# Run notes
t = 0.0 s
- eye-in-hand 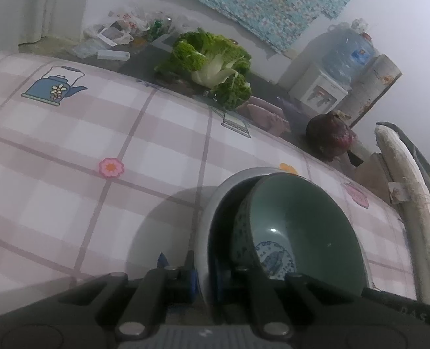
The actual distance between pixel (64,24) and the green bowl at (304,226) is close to 63 inches.
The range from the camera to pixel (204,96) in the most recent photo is 16 inches.
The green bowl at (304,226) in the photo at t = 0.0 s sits 8 inches from the camera.
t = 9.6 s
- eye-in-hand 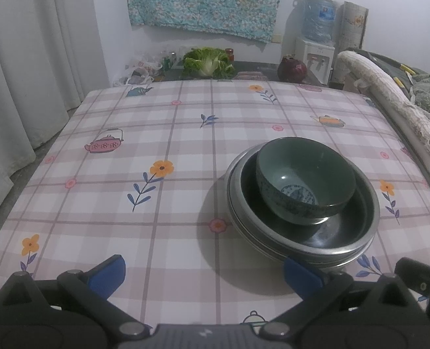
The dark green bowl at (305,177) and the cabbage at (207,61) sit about 22 inches from each other.
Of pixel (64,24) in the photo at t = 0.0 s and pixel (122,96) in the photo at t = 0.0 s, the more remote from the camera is pixel (64,24) in the photo at t = 0.0 s.
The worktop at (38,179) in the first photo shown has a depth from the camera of 6 inches.
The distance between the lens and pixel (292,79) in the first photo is 69 inches.
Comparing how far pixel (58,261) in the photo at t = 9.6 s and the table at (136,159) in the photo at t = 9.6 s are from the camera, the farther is the table at (136,159) in the photo at t = 9.6 s.
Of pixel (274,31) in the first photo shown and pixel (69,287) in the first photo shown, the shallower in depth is pixel (69,287) in the first photo shown.
